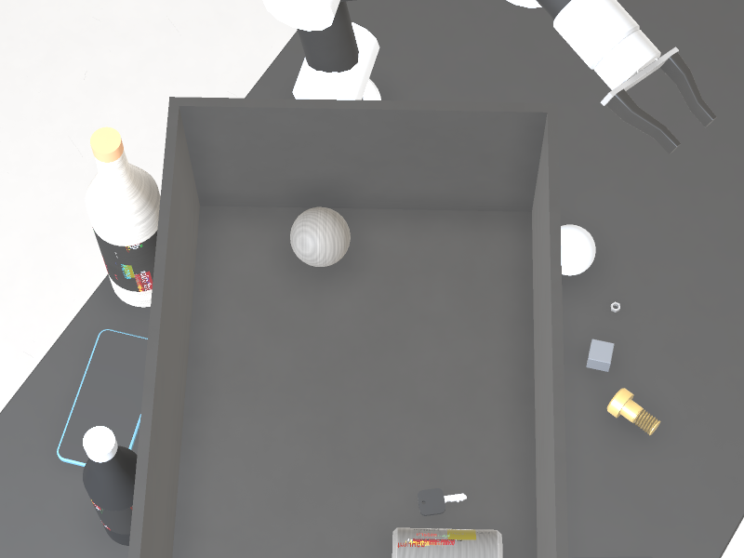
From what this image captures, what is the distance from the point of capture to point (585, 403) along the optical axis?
1.880 meters

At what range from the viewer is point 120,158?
1696 millimetres

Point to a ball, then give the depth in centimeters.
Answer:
(576, 249), 190.1 centimeters

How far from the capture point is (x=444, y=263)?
6.403ft

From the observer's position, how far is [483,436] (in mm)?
1861

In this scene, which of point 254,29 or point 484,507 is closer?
point 484,507

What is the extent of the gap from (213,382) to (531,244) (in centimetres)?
39.0

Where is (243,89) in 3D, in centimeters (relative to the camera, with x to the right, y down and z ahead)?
(-20.8, -30.6, 281.4)

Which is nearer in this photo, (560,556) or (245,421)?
(560,556)

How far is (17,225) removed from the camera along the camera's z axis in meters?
2.710

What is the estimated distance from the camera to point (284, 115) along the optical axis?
1803 mm

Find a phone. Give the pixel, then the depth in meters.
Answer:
(107, 394), 1.881 meters

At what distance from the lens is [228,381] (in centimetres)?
189.2

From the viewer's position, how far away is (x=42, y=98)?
9.223 feet

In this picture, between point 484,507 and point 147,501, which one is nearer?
point 147,501

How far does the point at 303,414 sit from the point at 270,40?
1122 mm

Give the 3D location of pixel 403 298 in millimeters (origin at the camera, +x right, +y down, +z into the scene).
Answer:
(35, 22, 1933)

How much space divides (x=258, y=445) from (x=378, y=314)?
20.0 cm

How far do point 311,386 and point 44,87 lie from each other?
1.125 metres
